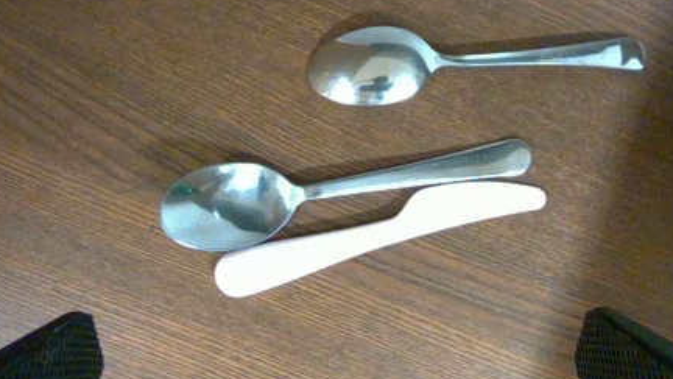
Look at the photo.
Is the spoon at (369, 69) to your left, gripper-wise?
no
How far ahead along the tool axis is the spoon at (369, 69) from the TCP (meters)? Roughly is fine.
Around 0.19 m to go.
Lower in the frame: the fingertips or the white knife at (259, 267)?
In the frame, the fingertips appear lower than the white knife at (259, 267).
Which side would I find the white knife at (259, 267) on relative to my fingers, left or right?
Should be left.
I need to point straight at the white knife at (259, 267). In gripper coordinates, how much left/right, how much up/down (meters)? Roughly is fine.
You'd move 0.04 m to the left and 0.09 m down.
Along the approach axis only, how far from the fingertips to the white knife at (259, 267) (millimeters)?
About 131 mm.
